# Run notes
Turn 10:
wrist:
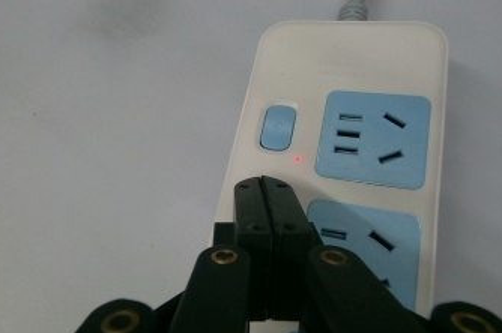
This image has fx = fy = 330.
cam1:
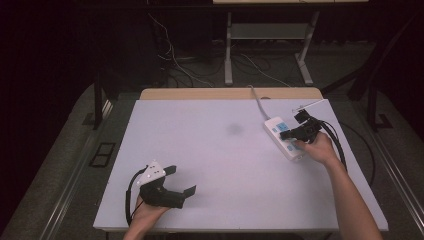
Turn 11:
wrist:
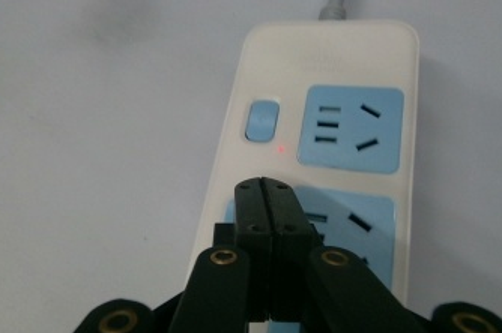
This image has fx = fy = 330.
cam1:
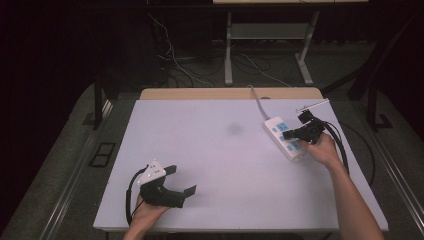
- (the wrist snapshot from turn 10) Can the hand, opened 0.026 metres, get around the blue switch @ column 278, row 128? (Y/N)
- Y
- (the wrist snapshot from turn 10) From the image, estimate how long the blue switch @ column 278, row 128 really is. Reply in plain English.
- Measured end to end, the blue switch @ column 278, row 128 is approximately 0.017 metres.
